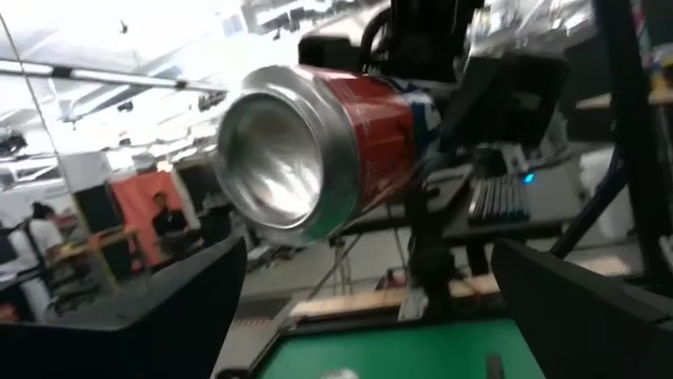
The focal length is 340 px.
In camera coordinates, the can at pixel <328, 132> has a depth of 4.1 in.
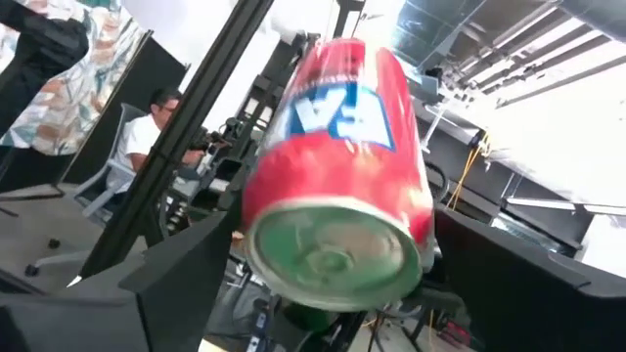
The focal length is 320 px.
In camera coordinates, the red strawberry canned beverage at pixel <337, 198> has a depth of 3.4 in.
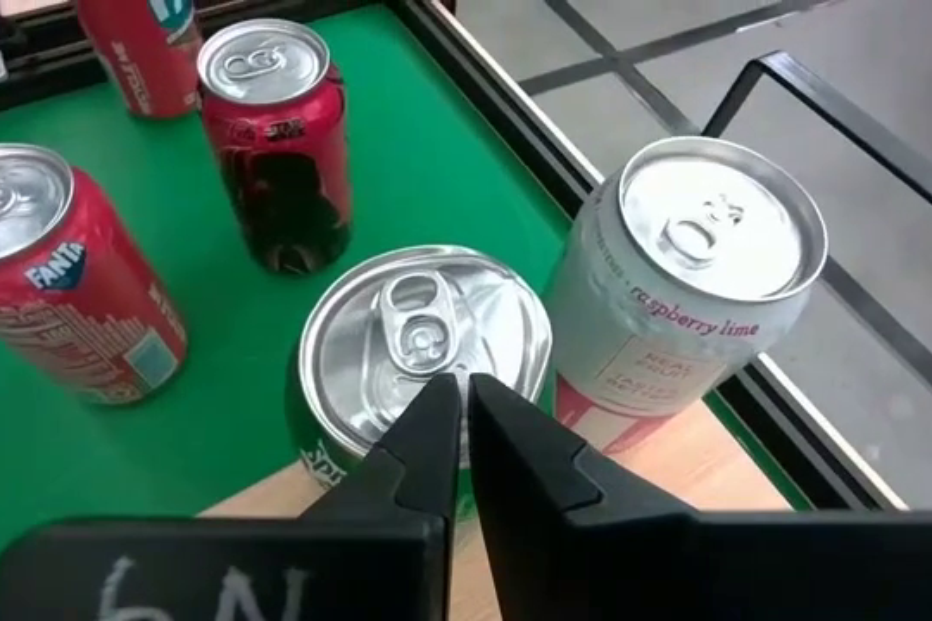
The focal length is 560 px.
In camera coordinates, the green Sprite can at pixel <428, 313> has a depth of 4.8 in.
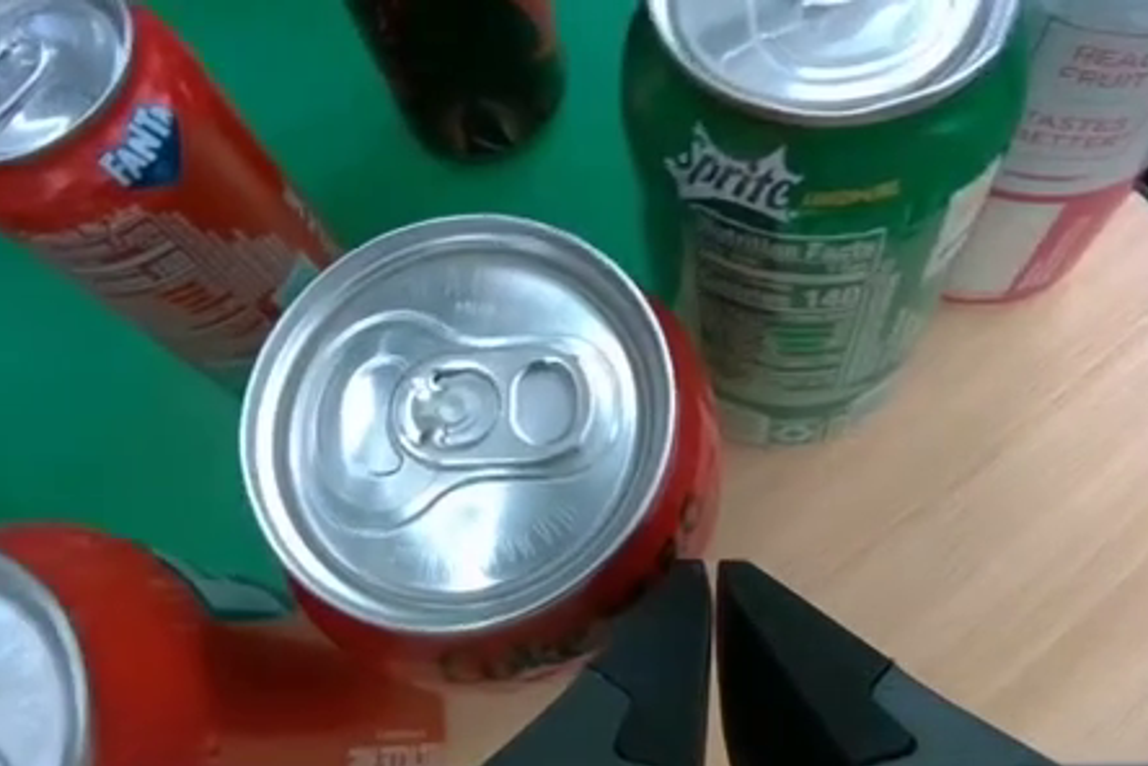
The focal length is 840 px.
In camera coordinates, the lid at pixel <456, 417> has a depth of 4.4 in.
